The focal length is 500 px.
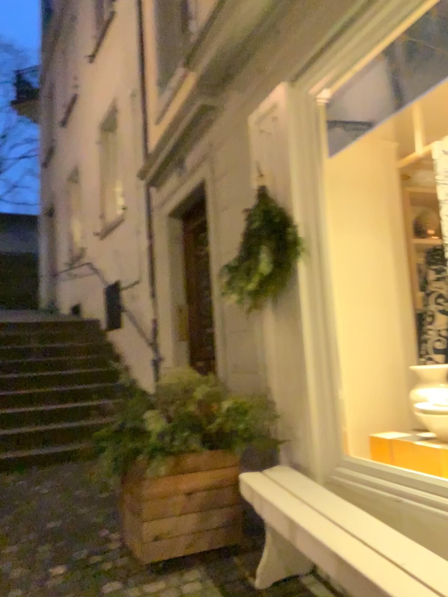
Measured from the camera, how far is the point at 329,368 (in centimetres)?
244

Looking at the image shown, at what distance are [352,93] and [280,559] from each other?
2.24 meters

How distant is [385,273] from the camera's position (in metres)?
2.67

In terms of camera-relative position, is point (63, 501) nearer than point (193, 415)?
No

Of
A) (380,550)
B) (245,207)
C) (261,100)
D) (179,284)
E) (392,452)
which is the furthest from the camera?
(179,284)

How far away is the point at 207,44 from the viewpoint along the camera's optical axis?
121 inches

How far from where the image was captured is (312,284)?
2.49 meters

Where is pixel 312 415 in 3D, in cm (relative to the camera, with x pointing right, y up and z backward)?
(44, -60, -245)

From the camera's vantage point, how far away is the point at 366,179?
271 centimetres

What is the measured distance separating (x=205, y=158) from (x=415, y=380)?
226cm

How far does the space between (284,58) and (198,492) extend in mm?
2308

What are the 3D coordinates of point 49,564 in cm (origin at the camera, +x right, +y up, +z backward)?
(-89, -139, -256)

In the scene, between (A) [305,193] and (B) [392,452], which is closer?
(B) [392,452]

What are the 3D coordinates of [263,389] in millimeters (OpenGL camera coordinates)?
(245, -587, -3014)

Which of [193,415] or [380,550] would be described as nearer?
[380,550]

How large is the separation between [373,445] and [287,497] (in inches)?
18.0

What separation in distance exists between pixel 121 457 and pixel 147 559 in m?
0.50

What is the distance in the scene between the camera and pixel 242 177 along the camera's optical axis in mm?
3213

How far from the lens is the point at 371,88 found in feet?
7.55

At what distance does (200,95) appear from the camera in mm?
3486

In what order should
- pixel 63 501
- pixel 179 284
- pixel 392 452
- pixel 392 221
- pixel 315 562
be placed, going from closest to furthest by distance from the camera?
pixel 315 562 < pixel 392 452 < pixel 392 221 < pixel 63 501 < pixel 179 284

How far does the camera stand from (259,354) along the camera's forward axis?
3.05 m

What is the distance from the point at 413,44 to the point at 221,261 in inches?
72.2
